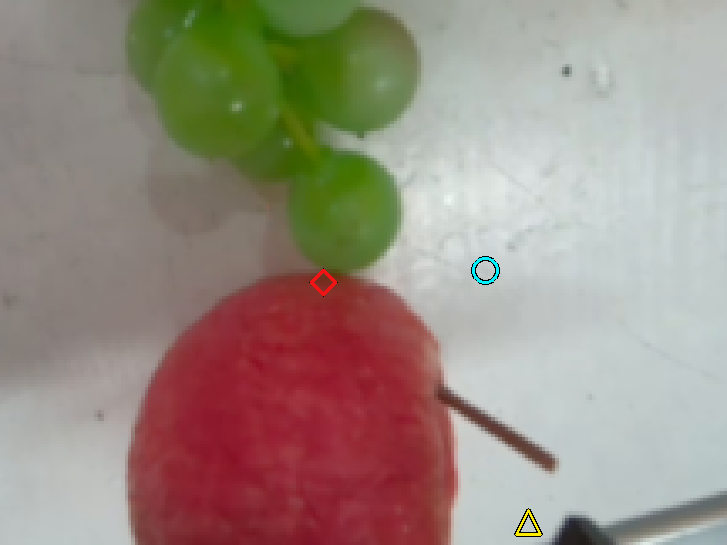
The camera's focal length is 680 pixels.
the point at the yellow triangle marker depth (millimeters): 177
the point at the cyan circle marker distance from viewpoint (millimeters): 149
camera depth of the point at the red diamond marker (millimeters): 110
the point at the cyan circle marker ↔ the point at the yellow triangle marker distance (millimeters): 63
